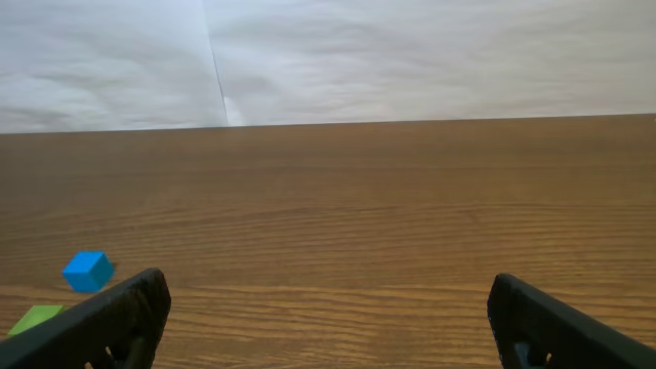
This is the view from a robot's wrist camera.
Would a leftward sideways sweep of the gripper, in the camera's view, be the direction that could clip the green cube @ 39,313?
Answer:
yes
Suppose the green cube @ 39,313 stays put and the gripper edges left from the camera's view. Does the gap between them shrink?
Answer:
yes
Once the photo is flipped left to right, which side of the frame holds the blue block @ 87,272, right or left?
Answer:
right
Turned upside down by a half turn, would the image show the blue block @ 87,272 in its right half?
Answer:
yes
